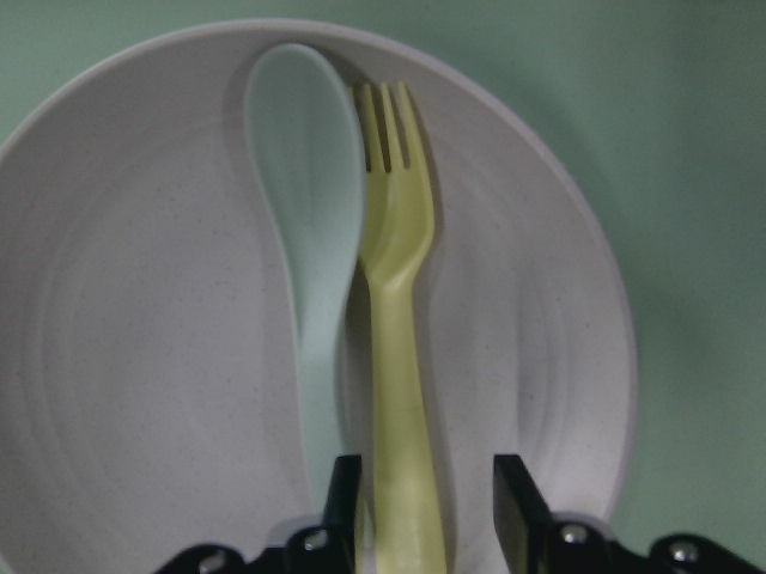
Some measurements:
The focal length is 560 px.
Which way must the plate seen at <150, 439> move to reach the spoon seen at <302, 124>, left or right?
right
Which is it in the photo: is the plate seen at <150, 439> to the left or to the right of the fork seen at <397, 238>?
left
